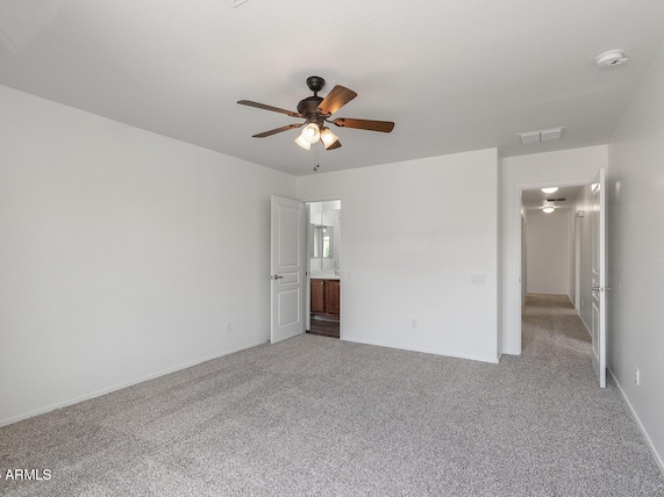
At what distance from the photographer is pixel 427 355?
4240 millimetres

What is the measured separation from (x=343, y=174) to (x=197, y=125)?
2.28 m

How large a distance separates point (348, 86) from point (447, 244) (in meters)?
2.49

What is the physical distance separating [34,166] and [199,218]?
153 cm

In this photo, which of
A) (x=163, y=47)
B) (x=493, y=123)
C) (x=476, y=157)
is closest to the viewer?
(x=163, y=47)

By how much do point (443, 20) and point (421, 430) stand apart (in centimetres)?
258

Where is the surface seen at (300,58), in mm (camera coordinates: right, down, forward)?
(-192, -1175, 2142)

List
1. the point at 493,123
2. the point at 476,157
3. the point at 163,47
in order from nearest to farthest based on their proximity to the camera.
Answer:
the point at 163,47
the point at 493,123
the point at 476,157

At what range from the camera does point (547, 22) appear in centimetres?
178

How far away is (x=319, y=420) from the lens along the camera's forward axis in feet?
8.59

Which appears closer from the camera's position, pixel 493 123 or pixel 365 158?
pixel 493 123

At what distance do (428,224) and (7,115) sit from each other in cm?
410

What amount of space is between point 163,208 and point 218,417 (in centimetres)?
216

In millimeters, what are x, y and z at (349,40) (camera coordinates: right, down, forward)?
(101, -1179, 1950)

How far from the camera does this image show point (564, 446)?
223 centimetres

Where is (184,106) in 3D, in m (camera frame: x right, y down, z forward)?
(-1.22, -1.18, 2.89)

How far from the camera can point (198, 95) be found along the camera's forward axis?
2.70 meters

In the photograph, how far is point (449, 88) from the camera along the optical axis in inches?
98.6

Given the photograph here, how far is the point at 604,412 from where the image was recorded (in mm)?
2684

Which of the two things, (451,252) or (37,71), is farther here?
(451,252)

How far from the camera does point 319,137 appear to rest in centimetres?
241

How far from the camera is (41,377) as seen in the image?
2.77 meters

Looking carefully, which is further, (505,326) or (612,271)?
(505,326)
